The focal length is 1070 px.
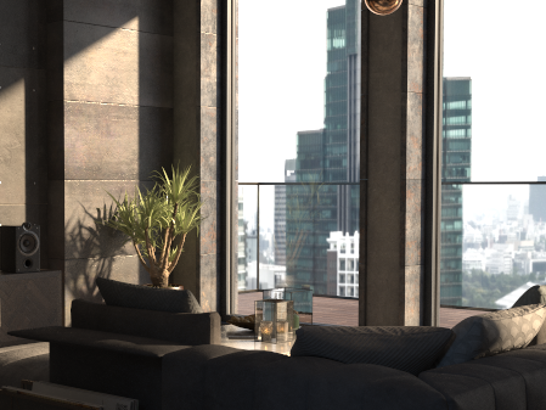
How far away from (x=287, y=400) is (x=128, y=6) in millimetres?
5760

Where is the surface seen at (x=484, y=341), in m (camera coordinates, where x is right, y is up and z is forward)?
(0.68, -0.44, 3.56)

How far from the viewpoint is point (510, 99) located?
7.39 m

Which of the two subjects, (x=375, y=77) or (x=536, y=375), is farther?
(x=375, y=77)

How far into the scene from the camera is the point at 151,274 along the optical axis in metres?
8.25

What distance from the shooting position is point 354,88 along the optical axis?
8151mm

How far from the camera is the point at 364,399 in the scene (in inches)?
125

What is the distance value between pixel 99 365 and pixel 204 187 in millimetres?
4639

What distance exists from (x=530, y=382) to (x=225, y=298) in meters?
5.63

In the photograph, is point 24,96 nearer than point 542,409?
No

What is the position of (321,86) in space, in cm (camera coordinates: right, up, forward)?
(36, 90, 833)

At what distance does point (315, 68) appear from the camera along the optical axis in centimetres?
837

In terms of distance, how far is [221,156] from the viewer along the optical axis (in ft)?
29.2

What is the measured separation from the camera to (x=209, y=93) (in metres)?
8.80

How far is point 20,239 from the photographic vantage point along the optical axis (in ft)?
24.1

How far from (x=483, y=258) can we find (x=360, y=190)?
97 cm

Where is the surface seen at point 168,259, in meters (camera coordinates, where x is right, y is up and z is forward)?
(-0.81, -0.43, 8.31)

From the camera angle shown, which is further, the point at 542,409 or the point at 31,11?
the point at 31,11

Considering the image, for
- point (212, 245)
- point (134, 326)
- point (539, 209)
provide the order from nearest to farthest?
point (134, 326)
point (539, 209)
point (212, 245)

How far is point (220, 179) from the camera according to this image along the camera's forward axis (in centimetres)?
892

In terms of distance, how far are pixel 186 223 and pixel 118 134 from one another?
935mm

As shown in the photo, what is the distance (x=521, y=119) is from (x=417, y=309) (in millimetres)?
1481

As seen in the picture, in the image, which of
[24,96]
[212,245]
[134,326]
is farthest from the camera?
[212,245]
